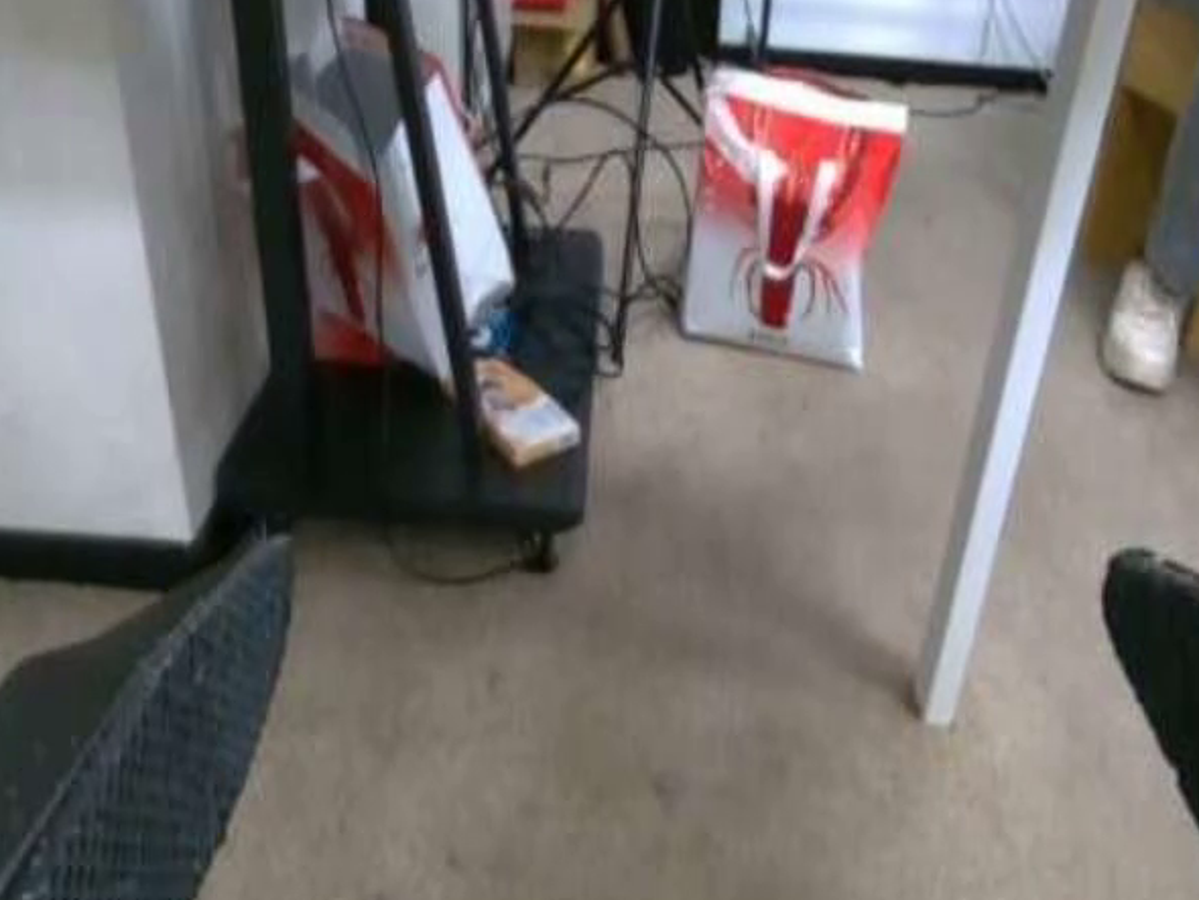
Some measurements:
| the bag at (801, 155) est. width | 0.9 feet |
